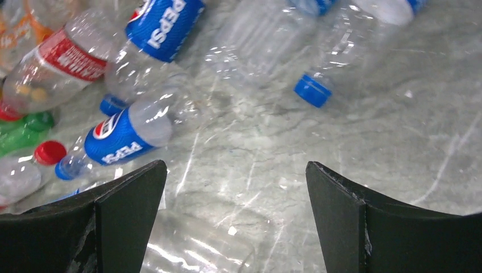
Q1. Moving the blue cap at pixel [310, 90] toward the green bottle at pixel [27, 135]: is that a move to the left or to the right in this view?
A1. left

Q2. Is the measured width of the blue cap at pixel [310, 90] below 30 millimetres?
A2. yep

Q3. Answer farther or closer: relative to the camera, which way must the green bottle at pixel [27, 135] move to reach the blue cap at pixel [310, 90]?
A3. closer

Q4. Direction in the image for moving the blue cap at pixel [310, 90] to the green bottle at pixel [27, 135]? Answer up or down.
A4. down

